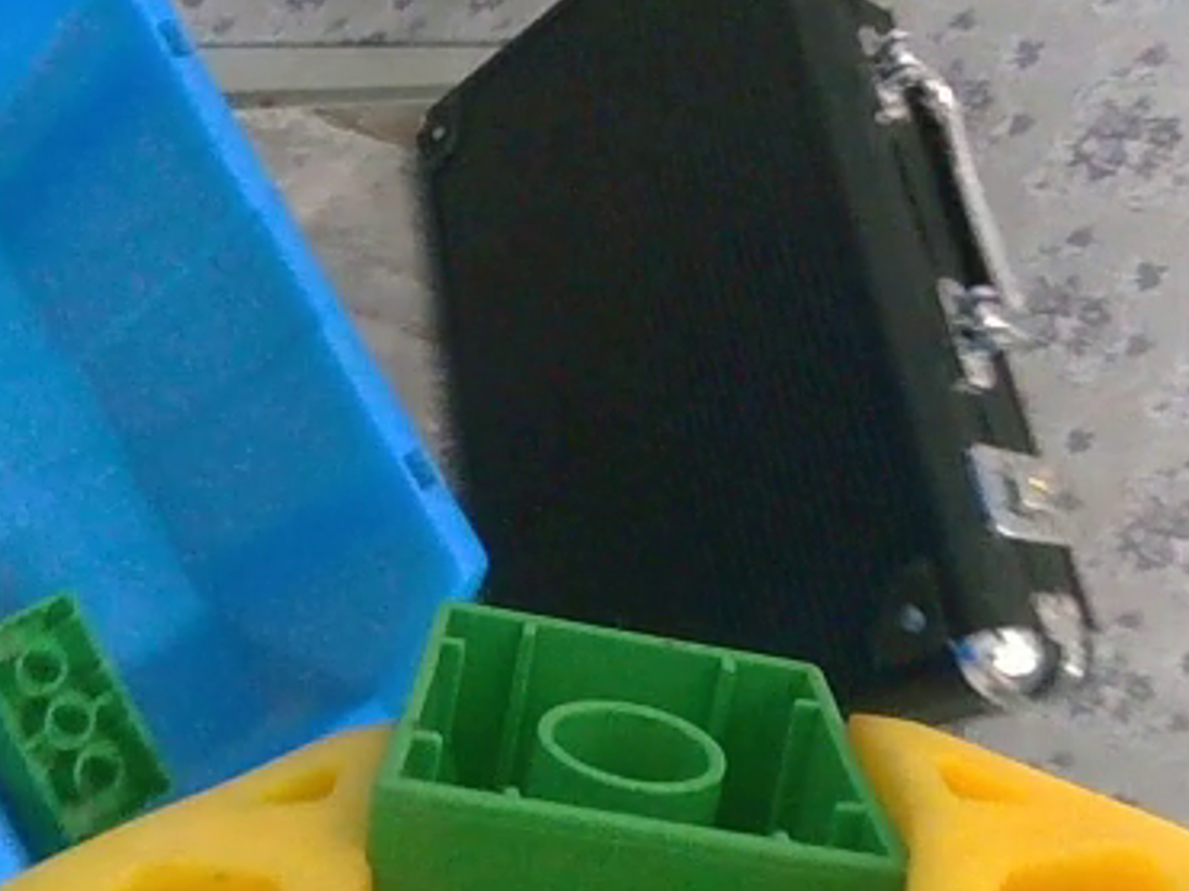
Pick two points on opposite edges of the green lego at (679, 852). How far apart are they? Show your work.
Actual size ≈ 3.0 cm
Opposite edges: (370, 852), (905, 852)
Size in pixels = 905 − 370 = 535 px
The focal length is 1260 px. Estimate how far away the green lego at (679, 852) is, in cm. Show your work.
Distance = focal length × actual size ÷ size in pixels = 1260 × 3.0 ÷ 535 = 7.1 cm
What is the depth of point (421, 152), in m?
0.546
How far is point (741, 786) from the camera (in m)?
0.080
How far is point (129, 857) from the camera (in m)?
0.069
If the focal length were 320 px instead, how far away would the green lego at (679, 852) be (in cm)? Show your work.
Distance = focal length × actual size ÷ size in pixels = 320 × 3.0 ÷ 535 = 1.8 cm
